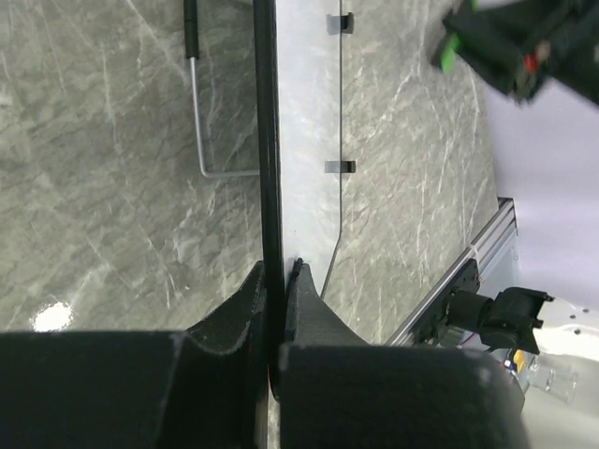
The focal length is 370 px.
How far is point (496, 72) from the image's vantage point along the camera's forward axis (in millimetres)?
319

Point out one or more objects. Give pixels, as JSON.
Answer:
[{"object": "thin wire stand leg", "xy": [196, 113]}]

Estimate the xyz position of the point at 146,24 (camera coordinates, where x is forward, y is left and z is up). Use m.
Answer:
(0.276, 0.115, 0.154)

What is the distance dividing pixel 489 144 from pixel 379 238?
34.4 centimetres

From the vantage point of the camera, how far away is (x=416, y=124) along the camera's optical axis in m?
0.509

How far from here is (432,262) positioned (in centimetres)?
58.4

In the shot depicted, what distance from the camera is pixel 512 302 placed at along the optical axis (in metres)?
0.530

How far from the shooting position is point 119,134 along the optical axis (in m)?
0.273

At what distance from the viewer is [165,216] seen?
0.994ft

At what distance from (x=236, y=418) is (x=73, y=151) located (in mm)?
259

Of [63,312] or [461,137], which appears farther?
[461,137]

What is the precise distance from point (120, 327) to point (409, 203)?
0.396 metres

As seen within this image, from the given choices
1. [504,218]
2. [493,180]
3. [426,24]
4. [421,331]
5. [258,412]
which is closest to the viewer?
[258,412]

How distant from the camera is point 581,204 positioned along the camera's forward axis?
2.193 feet

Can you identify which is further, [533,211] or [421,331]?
[533,211]

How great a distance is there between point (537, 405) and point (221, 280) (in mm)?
1017

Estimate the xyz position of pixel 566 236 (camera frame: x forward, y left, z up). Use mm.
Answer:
(718, -533, -18)

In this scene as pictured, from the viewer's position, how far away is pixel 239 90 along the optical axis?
33.2 cm
